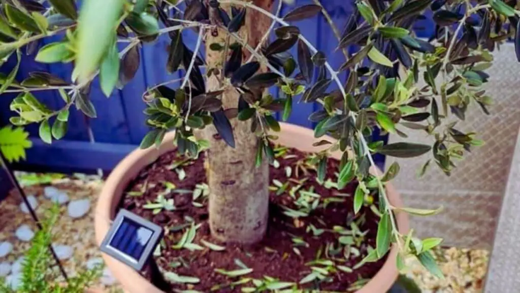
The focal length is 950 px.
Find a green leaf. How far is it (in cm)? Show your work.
Position in the image: (404, 149)
Endpoints: (376, 150), (431, 149)
Apparent size = sqrt((431 - 376)^2 + (150 - 149)^2) = 55 px
True size: about 6.8 cm
Distance from the camera = focal length * true size / apparent size = 950 * 6.8 / 55 = 117.5 cm
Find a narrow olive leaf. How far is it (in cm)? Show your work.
Position in the image: (109, 70)
Endpoints: (105, 95), (114, 43)
Apparent size = sqrt((114 - 105)^2 + (95 - 43)^2) = 53 px
True size: about 4.5 cm
Distance from the camera = focal length * true size / apparent size = 950 * 4.5 / 53 = 80.7 cm
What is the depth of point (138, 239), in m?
1.360
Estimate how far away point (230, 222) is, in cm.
155.9
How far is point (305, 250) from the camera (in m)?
1.593
